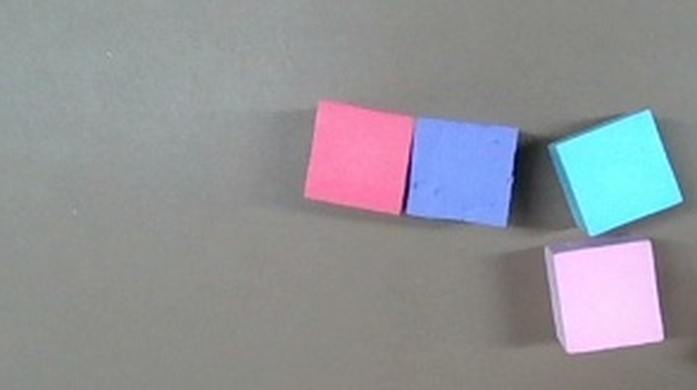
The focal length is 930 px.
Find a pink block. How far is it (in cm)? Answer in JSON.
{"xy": [605, 298], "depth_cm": 56.2}
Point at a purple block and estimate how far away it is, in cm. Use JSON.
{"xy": [462, 158], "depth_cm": 54.9}
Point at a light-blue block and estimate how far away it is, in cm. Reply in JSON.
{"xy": [614, 174], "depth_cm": 54.8}
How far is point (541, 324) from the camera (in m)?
0.626
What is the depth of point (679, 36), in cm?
59.5
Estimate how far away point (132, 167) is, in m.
0.614
